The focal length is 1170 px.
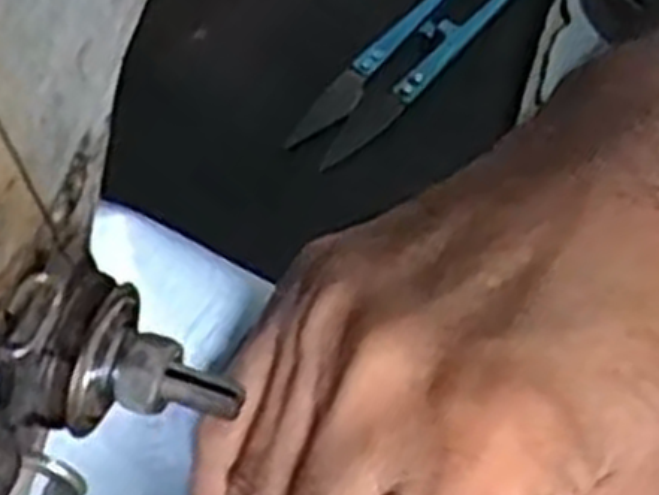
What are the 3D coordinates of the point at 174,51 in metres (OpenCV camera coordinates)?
(-0.048, -0.060, 0.363)

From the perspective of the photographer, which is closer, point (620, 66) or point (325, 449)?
point (325, 449)

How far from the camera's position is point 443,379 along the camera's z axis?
0.673ft

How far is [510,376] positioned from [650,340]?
0.108 ft

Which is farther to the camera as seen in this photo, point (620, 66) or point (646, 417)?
point (620, 66)

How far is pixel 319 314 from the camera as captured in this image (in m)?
0.229

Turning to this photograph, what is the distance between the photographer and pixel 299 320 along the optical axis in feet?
0.767

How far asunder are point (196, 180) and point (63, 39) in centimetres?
20.9

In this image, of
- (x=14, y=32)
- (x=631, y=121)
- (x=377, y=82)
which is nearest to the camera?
(x=14, y=32)

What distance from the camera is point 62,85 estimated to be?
0.146m

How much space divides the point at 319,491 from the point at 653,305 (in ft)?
0.239

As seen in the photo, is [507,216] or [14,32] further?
[507,216]

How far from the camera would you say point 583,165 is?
0.239 meters

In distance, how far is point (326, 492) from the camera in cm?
21.9

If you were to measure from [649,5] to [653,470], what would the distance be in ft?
0.582

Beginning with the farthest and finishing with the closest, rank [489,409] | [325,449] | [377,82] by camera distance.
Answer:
[377,82] → [325,449] → [489,409]

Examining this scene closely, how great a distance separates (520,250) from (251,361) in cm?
6.2

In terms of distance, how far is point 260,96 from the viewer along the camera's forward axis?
356mm

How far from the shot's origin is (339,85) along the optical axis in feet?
1.172

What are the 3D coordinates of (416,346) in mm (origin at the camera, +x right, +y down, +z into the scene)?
(16, 18, 211)

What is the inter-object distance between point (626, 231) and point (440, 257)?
0.037 metres

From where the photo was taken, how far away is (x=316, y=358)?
0.227 meters

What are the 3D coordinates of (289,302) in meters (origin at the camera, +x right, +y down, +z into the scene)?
(-0.008, 0.011, 0.240)
